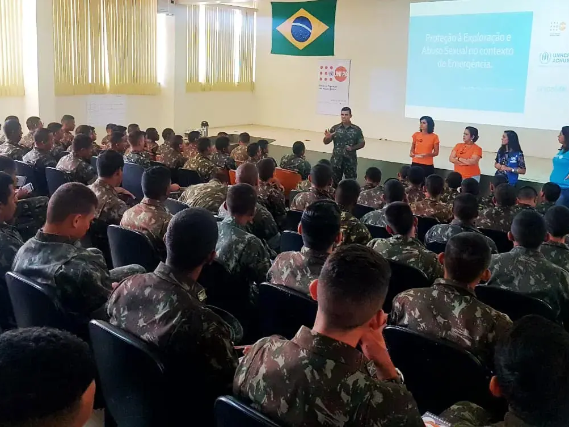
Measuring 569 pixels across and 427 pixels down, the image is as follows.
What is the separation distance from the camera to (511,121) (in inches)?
381

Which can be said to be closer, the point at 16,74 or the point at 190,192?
the point at 190,192

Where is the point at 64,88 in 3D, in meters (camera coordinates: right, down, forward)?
(-3.85, -2.18, 9.98)

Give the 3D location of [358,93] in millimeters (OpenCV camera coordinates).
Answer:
(1604, -2613, 12582)

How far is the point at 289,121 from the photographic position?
13.9 meters

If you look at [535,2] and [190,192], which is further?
[535,2]

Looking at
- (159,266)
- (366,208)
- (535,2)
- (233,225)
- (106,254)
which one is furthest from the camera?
(535,2)

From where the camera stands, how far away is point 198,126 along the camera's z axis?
41.9 ft

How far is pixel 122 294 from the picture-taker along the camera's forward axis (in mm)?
2078

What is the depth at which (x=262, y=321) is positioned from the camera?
2.64 metres

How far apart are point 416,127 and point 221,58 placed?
4.80 meters

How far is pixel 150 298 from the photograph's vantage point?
2.00 metres

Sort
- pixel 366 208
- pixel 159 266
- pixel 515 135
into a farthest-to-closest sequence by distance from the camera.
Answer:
pixel 515 135, pixel 366 208, pixel 159 266

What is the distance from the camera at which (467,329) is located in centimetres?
220

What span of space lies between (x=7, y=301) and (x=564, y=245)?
313 centimetres

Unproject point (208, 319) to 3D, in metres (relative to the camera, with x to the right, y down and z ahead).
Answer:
(-0.26, 0.36, 1.94)

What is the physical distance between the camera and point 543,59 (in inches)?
364

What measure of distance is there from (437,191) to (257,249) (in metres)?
2.40

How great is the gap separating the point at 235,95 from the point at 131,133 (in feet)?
25.2

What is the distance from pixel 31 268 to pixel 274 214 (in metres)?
2.77

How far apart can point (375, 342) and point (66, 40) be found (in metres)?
9.63

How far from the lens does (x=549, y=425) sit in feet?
4.67

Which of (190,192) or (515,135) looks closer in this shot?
(190,192)
